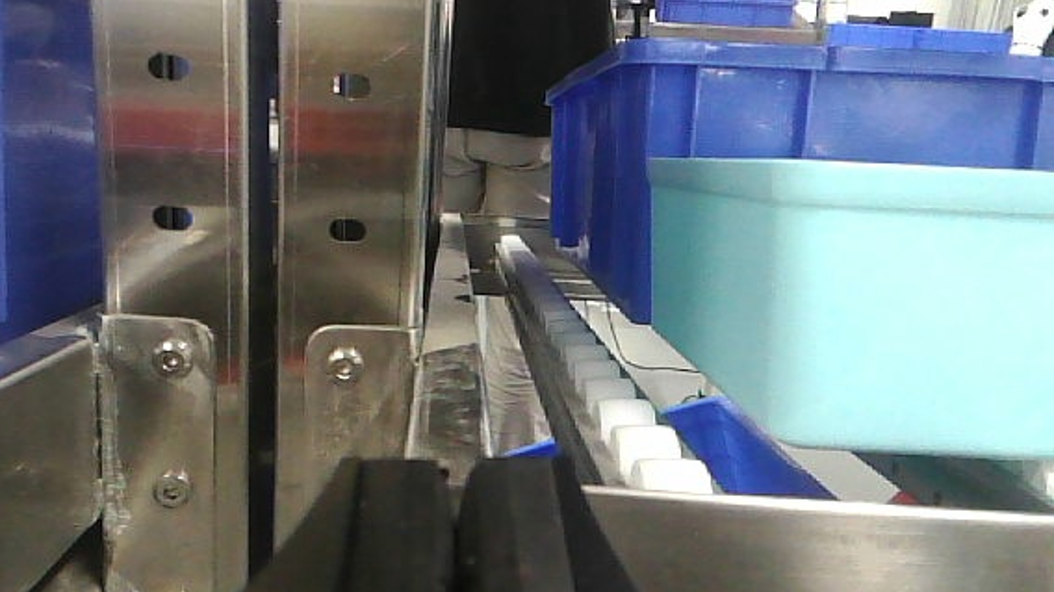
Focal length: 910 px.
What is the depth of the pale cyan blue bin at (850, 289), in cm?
34.9
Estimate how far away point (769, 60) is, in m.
0.526
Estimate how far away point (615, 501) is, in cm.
23.6
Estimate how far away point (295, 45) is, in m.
0.288
